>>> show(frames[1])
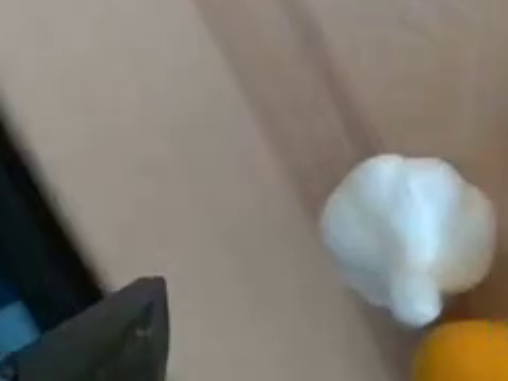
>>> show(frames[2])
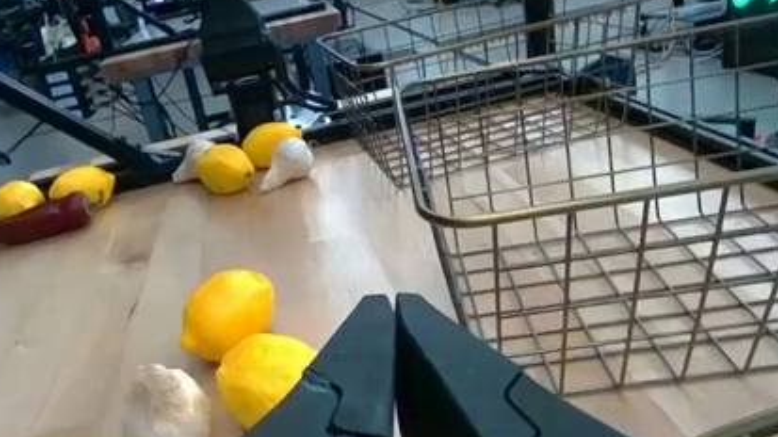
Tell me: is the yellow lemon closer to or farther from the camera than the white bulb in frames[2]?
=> Farther.
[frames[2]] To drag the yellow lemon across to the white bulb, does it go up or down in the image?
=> Down.
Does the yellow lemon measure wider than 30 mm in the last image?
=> Yes.
